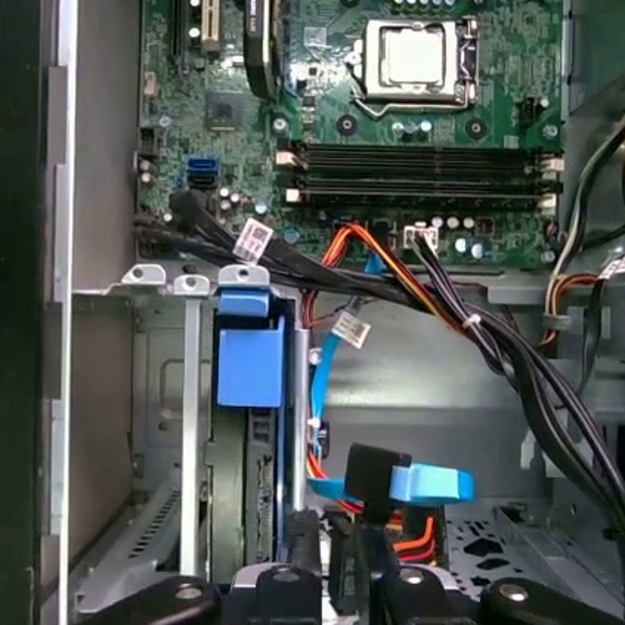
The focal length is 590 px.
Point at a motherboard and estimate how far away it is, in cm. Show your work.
Location: (330, 86)
Edge pixels: (143, 103), (561, 107)
Size in pixels = √((561 - 143)² + (107 - 103)²) = 418 px
Real size ≈ 24.5 cm
Depth = focal length · real size / size in pixels = 590 · 24.5 / 418 = 34.6 cm
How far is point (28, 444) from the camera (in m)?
0.184
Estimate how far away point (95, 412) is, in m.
0.281
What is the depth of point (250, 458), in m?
0.206
